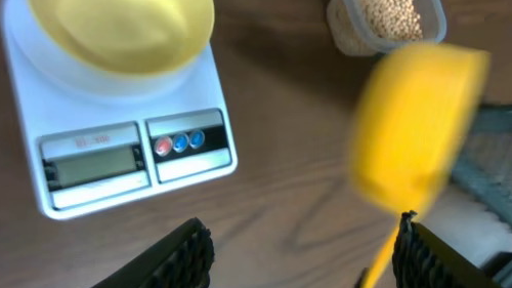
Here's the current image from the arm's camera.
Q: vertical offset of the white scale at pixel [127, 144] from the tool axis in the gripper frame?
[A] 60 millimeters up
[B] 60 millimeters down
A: [B] 60 millimeters down
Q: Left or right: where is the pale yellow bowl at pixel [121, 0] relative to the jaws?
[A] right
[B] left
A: [B] left
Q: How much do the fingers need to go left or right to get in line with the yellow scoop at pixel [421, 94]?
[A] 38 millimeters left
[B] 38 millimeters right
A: [B] 38 millimeters right
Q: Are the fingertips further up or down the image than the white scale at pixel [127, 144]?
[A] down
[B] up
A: [A] down
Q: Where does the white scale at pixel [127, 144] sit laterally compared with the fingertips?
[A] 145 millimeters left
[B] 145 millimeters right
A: [A] 145 millimeters left
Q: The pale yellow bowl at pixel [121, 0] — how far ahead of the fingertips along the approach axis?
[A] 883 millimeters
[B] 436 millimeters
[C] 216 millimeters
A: [C] 216 millimeters
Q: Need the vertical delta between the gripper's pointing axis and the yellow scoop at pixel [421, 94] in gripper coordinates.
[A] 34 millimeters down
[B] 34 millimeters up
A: [B] 34 millimeters up
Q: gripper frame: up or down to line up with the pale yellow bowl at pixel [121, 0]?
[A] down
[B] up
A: [B] up
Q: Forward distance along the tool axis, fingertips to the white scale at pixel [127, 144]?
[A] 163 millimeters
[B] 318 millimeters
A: [A] 163 millimeters
